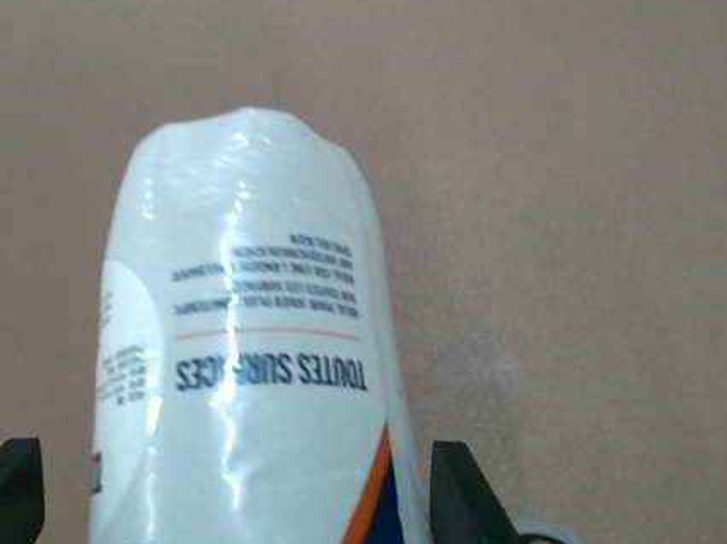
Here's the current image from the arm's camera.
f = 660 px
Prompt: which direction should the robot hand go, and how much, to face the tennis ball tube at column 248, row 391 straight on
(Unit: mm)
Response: Roughly 5 millimeters right and 34 millimeters up.

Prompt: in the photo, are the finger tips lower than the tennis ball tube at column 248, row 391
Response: Yes.

